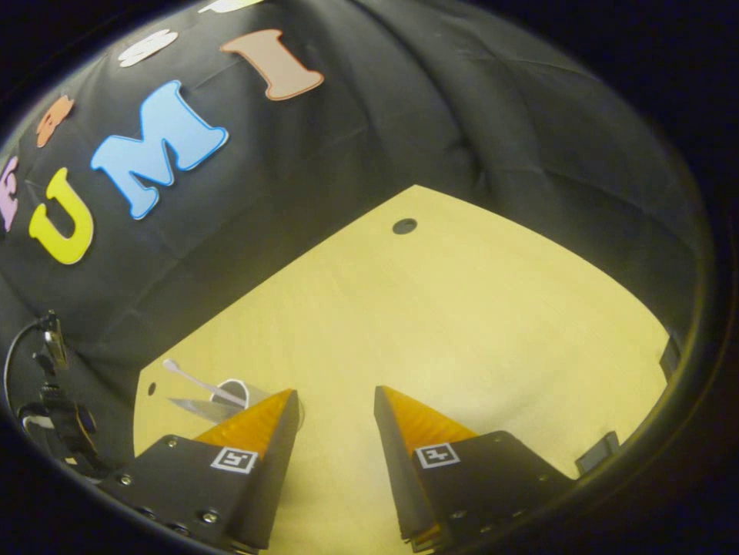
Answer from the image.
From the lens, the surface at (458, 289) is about 15.3 in away.
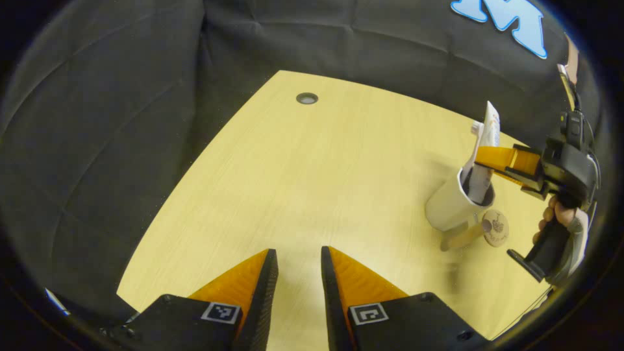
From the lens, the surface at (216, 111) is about 32.6 in away.
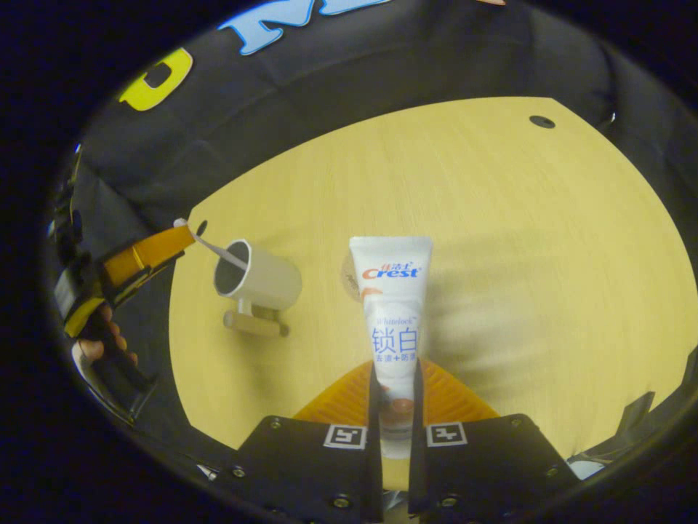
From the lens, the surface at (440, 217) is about 12.7 in away.
